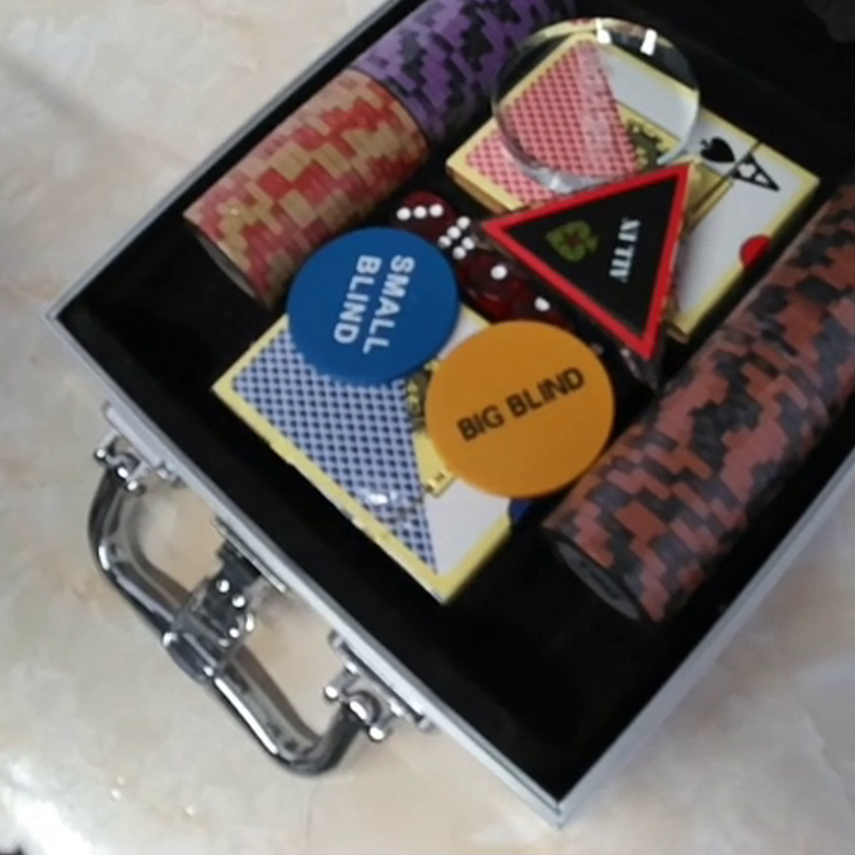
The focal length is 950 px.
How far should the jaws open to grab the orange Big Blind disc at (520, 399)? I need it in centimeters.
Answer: That'd be about 4.8 cm.
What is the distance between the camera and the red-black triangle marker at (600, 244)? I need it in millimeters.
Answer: The depth is 252 mm.
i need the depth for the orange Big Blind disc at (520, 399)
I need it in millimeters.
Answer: It's roughly 244 mm from the lens.
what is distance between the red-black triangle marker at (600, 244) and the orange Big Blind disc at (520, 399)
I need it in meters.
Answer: Looks like 0.048 m.
